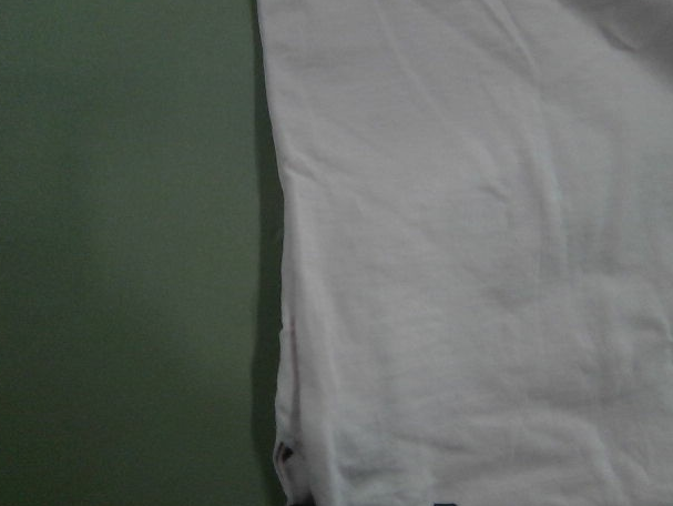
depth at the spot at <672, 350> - 0.183 m.
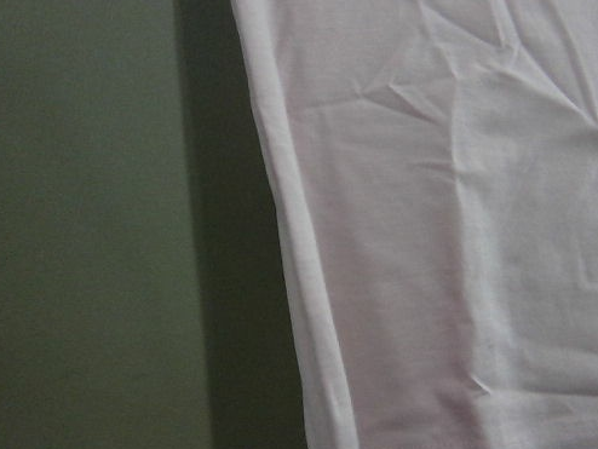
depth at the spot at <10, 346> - 0.175 m.
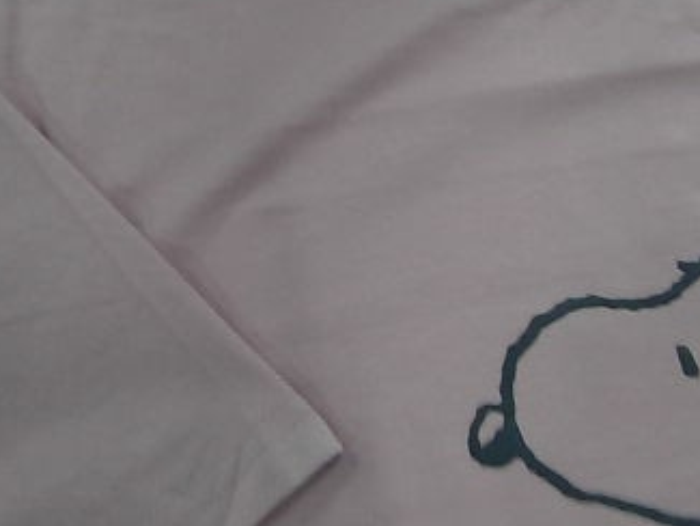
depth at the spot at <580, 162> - 0.281 m.
